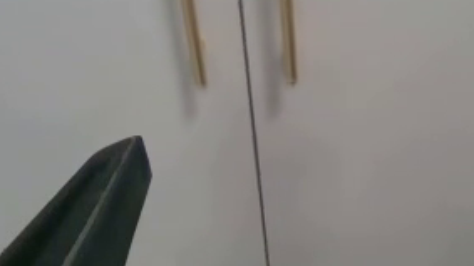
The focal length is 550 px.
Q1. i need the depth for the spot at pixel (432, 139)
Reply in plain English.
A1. The z-distance from the camera to the spot at pixel (432, 139) is 539mm.

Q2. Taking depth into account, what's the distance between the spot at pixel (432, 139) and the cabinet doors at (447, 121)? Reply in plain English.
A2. The segment joining the spot at pixel (432, 139) and the cabinet doors at (447, 121) has a length of 25mm.

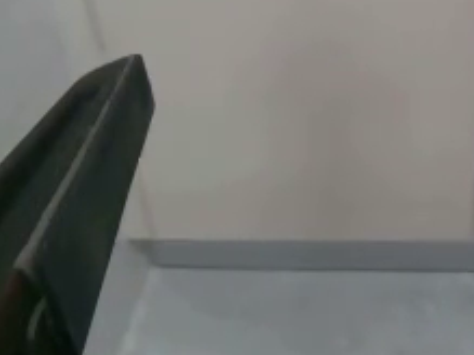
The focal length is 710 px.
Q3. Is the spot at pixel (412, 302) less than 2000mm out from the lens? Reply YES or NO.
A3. YES

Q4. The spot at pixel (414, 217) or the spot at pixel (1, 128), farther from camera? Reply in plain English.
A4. In terms of distance to the camera, between the spot at pixel (414, 217) and the spot at pixel (1, 128) the larger belongs to the spot at pixel (414, 217).

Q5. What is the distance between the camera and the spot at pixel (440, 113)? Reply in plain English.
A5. From the lens, the spot at pixel (440, 113) is about 727mm away.

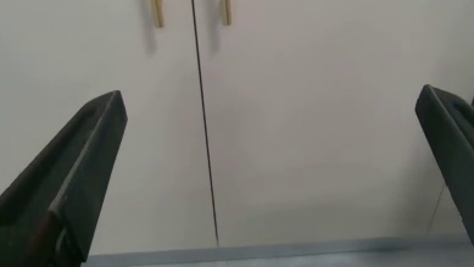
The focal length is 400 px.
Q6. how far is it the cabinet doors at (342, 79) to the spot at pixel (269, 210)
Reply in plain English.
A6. Between the cabinet doors at (342, 79) and the spot at pixel (269, 210), the distance is 271mm.

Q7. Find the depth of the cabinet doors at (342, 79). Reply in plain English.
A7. The image puts the cabinet doors at (342, 79) at a depth of 551mm.

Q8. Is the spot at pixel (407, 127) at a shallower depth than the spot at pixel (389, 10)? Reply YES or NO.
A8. NO

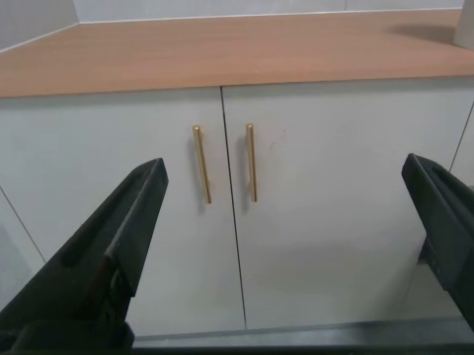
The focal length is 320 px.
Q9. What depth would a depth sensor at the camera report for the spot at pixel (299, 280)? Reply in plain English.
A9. In camera coordinates, the spot at pixel (299, 280) has a depth of 720mm.

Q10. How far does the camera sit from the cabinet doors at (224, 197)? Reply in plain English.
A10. Seen from the camera, the cabinet doors at (224, 197) lie at a depth of 583mm.

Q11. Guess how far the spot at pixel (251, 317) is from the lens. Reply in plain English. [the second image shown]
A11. The distance from the camera to the spot at pixel (251, 317) comes out to 931mm.

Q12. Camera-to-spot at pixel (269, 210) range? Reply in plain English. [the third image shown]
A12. Measured from the camera, the spot at pixel (269, 210) is 699mm away.

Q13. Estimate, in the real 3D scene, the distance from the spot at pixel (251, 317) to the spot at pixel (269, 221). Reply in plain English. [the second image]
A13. In the real scene, the spot at pixel (251, 317) and the spot at pixel (269, 221) are separated by 143mm, point to point.

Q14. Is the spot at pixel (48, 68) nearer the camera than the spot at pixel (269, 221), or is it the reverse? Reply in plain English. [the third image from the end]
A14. Between the spot at pixel (48, 68) and the spot at pixel (269, 221), the one closer to the camera is the spot at pixel (48, 68).

